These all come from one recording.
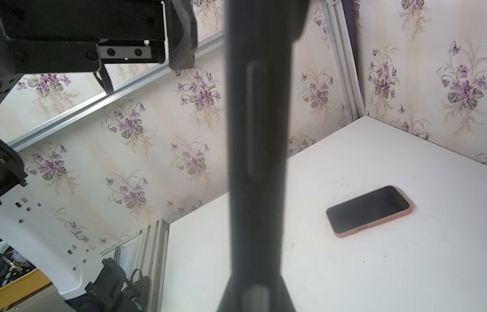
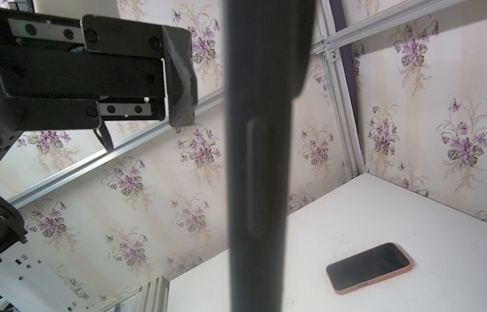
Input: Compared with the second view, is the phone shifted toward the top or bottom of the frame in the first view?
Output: top
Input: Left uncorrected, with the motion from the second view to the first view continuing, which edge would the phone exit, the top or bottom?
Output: top
